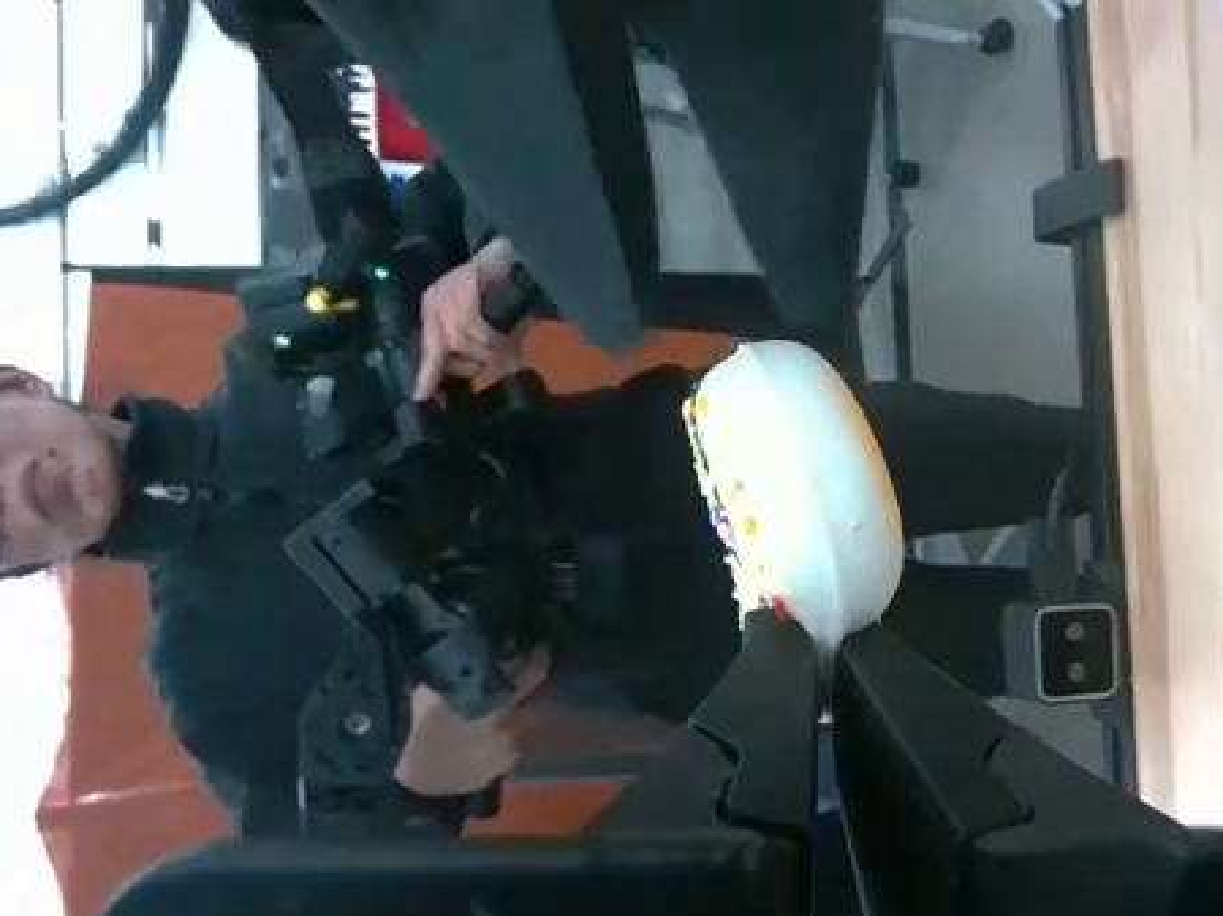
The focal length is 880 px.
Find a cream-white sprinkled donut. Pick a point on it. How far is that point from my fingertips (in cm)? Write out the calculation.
Where the fingertips would meet: pixel (819, 644), depth: about 10.9 cm
Cream-white sprinkled donut: pixel (789, 458), depth: about 9.8 cm
Forward = object depth - fingertip depth = 9.8 - 10.9 = -1.1 cm
Right of the fingertips: about -0.4 cm
Down from the fingertips: about -2.3 cm
Distance = sqrt(forward^2 + right^2 + down^2) = sqrt((-1.1)^2 + (-0.4)^2 + (-2.3)^2) = 2.6 cm
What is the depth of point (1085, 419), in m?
0.438
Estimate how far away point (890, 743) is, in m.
0.075
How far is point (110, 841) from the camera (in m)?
1.595
